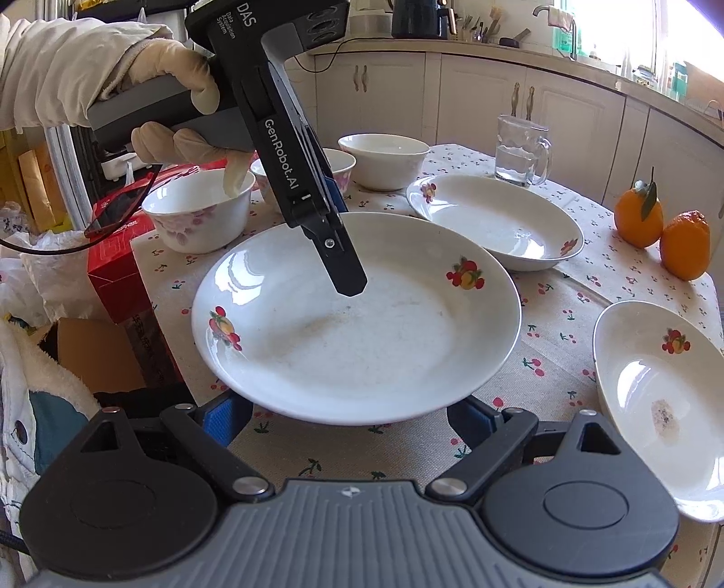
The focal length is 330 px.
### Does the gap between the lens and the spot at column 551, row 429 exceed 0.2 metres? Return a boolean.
false

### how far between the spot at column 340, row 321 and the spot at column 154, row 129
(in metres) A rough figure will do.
approximately 0.16 metres

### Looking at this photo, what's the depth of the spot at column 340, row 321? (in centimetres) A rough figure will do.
approximately 19 centimetres

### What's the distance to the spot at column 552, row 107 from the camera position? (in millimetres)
approximately 861 millimetres

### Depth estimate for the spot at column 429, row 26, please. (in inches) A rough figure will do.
approximately 41 inches

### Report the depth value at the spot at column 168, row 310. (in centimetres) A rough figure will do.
approximately 23 centimetres

